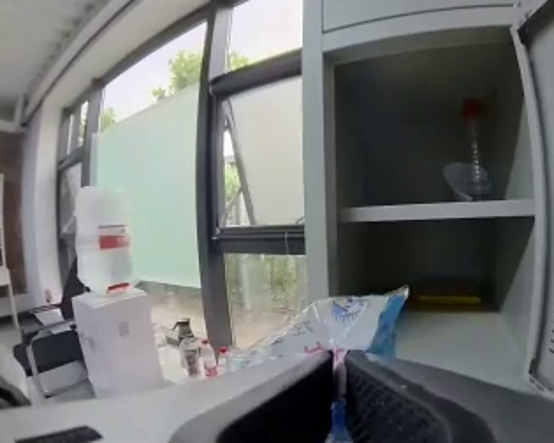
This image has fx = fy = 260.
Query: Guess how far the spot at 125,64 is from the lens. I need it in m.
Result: About 2.059 m
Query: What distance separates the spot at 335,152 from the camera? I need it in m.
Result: About 0.335 m
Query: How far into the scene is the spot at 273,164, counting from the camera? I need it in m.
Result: About 1.351 m
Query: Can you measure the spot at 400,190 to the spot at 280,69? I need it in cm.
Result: About 93.6 cm
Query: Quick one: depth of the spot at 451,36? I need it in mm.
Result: About 234 mm
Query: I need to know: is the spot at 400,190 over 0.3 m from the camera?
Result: Yes
